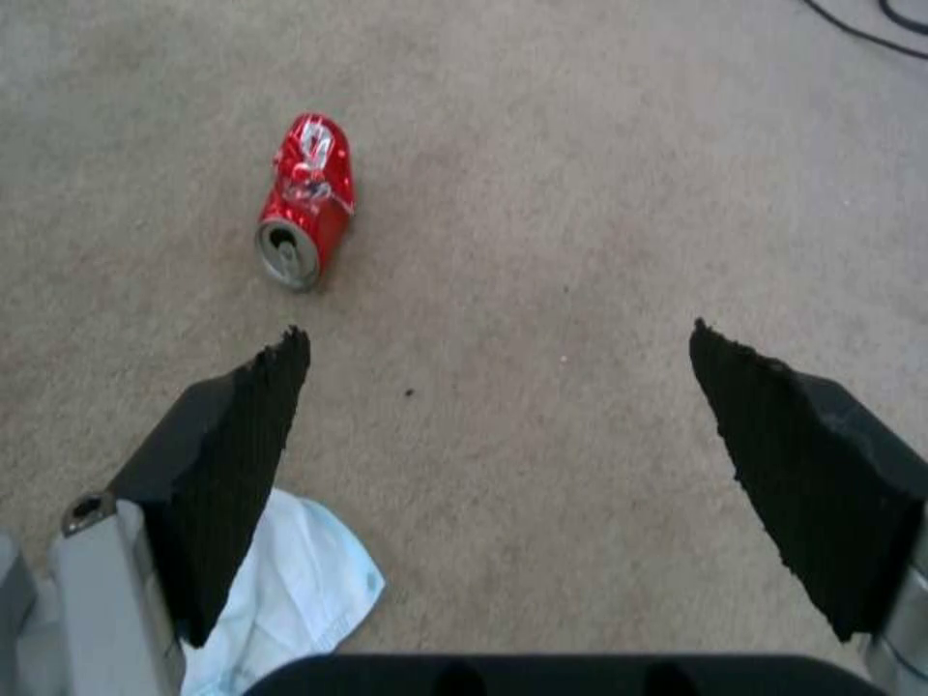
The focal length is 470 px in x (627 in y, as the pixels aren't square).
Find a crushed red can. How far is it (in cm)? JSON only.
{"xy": [304, 199], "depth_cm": 39.4}
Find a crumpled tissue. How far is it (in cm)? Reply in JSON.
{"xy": [300, 590], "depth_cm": 27.2}
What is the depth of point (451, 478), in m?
0.33
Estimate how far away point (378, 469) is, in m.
0.33
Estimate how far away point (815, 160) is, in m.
0.57
